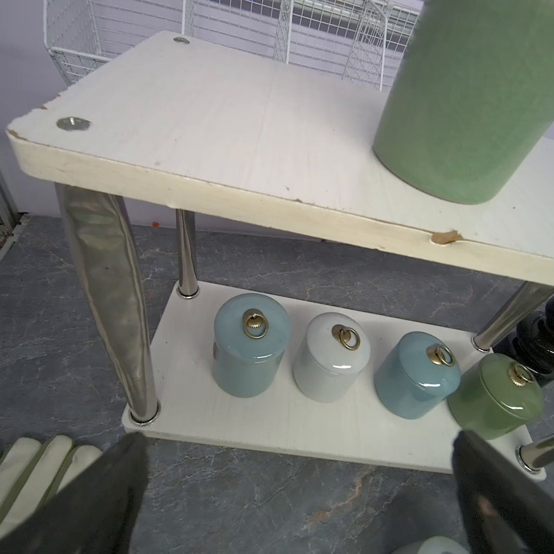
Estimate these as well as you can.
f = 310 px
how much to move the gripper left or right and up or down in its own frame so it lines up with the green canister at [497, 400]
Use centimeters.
right: 22.7 cm; down: 18.7 cm
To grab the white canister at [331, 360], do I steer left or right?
right
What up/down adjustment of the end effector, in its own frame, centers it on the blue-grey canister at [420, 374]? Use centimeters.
down: 15.8 cm
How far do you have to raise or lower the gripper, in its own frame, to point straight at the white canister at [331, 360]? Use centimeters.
down: 13.5 cm
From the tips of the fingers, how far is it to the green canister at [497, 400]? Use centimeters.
34.8 cm
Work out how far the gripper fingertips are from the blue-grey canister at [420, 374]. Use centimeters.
28.6 cm
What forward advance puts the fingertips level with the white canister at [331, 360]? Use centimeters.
19.0 cm
